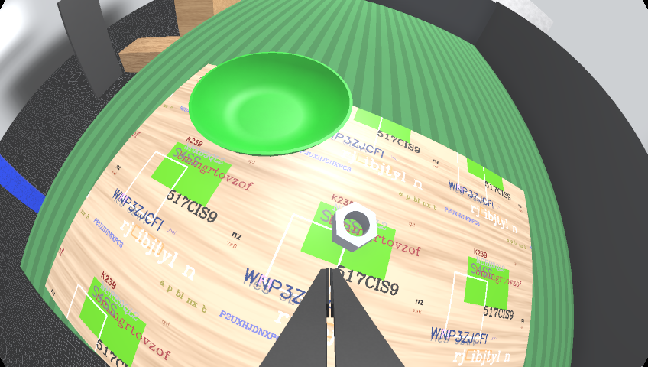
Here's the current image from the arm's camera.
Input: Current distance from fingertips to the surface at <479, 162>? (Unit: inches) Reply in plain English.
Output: 10.7 inches, roughly.
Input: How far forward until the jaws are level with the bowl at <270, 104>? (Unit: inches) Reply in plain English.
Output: About 6.4 inches.
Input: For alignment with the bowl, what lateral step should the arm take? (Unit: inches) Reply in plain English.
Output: 2.5 inches to the left, roughly.
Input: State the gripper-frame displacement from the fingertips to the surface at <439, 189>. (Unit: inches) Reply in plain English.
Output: It needs 4.7 inches to the right, 0.2 inches up and 4.9 inches forward.
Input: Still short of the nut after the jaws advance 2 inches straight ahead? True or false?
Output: True
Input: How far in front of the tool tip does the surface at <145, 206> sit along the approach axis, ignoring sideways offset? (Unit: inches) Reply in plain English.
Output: Roughly 2.2 inches ahead of the tips.
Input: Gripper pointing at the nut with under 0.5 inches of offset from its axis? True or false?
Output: False
